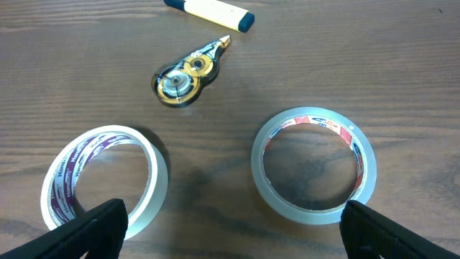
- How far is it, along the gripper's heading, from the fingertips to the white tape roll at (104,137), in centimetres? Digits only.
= 10.5
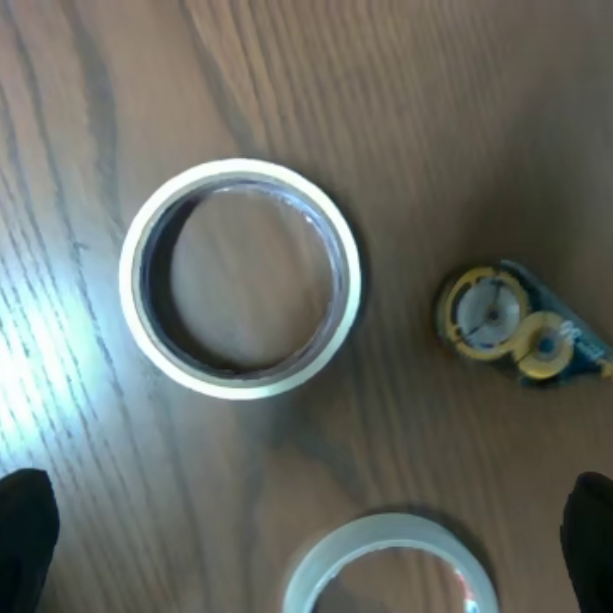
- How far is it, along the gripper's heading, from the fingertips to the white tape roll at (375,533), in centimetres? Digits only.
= 10.0
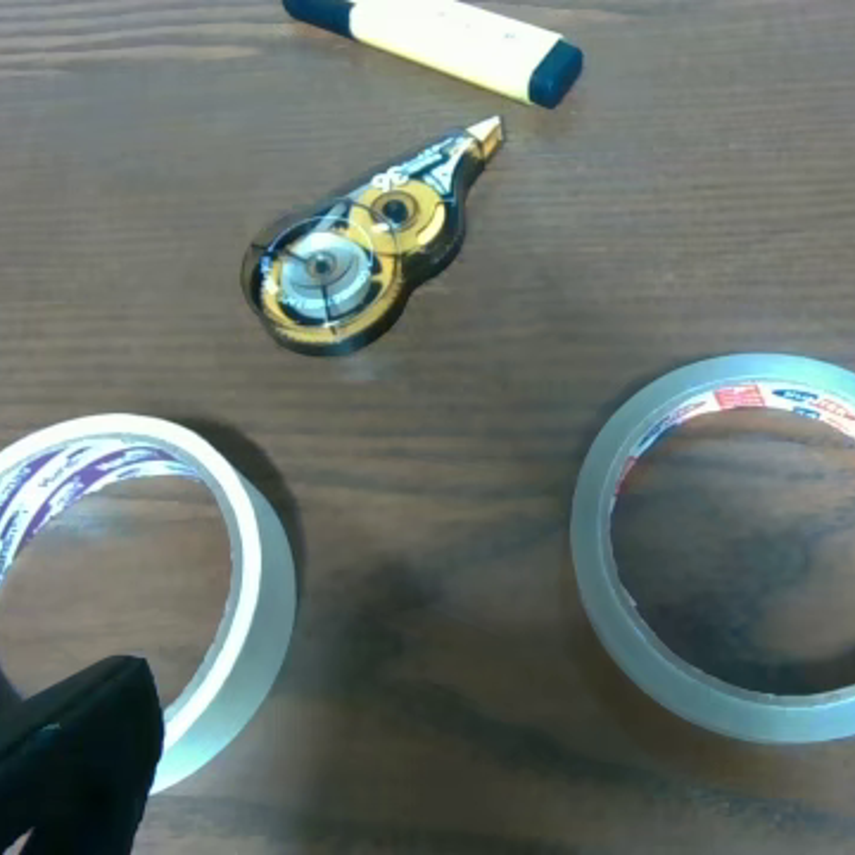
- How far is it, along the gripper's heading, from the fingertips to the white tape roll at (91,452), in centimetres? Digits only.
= 10.4
